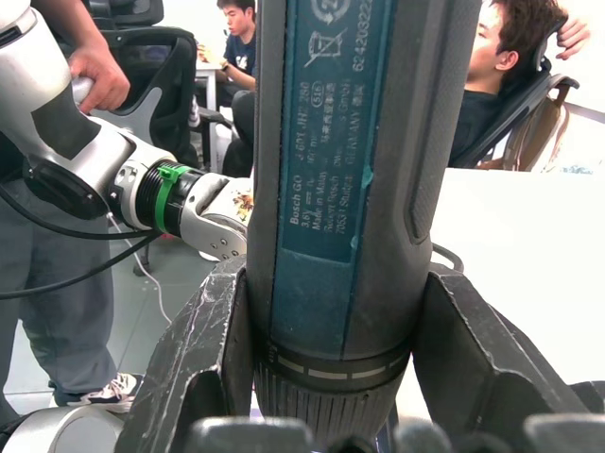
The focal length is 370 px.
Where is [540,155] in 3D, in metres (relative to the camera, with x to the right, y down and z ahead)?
(0.685, -0.196, 1.041)

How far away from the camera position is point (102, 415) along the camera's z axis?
1.027 feet

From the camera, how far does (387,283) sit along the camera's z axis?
6.6cm

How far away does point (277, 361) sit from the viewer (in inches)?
3.05

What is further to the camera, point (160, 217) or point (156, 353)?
point (160, 217)

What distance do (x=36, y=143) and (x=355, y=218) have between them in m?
0.286

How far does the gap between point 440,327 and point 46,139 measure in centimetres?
29.1

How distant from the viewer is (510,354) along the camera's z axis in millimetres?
58

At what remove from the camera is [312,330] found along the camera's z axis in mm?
70

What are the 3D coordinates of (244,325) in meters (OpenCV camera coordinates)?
(-0.011, 0.020, 0.073)

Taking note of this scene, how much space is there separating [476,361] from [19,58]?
0.958ft

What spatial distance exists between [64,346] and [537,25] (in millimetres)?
1337

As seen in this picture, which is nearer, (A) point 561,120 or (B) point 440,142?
(B) point 440,142

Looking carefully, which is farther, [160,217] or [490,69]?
[490,69]

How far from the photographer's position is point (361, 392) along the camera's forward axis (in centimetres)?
7.6

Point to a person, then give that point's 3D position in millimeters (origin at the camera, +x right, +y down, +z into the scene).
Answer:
(92,74), at (-298, -215, 525)

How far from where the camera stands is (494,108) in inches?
38.68

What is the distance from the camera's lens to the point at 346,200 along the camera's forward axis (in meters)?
0.060
